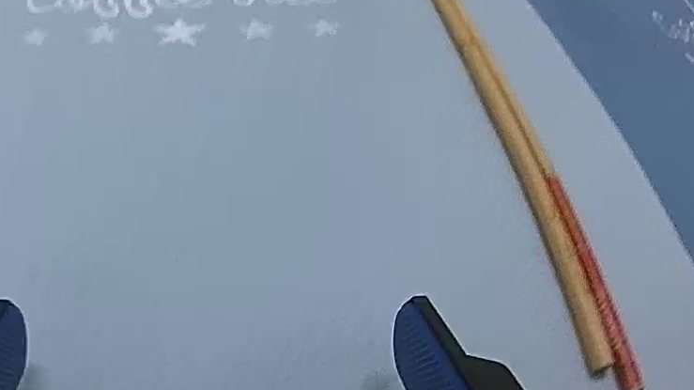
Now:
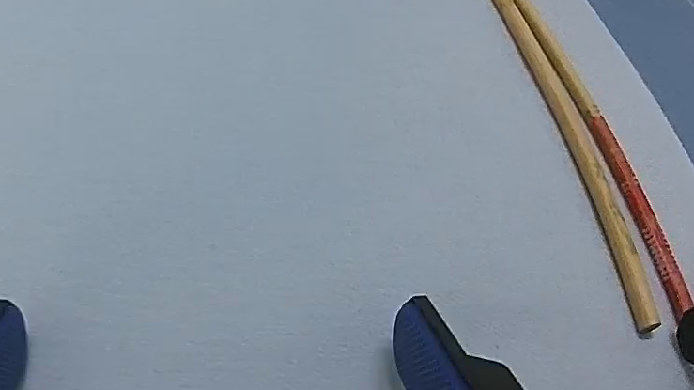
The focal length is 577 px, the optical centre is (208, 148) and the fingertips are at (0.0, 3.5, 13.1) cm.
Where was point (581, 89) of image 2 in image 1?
[534, 133]
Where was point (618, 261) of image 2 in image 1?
[571, 302]
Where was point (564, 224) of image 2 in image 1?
[523, 262]
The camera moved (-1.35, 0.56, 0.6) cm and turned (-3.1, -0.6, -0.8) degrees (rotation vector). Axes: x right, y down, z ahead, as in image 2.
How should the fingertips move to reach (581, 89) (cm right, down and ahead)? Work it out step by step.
In image 1: (534, 133)
Lens distortion: too large to triangulate
Estimated depth ≈ 17.7 cm
Right of the camera ≈ 13.5 cm
Down from the camera ≈ -2.1 cm
Offset = (right, down, depth) − fingertips = (13.5, -2.1, 17.7) − (0.0, 3.5, 13.1) = (13.5, -5.6, 4.6) cm
Between the fingers? no
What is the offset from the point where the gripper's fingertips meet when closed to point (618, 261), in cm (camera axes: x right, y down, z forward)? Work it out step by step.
In image 1: (571, 302)
Lens distortion: too large to triangulate
Estimated depth ≈ 13.8 cm
Right of the camera ≈ 12.2 cm
Down from the camera ≈ 3.3 cm
Offset = (right, down, depth) − fingertips = (12.2, 3.3, 13.8) − (0.0, 3.5, 13.1) = (12.2, -0.2, 0.7) cm
Between the fingers? no
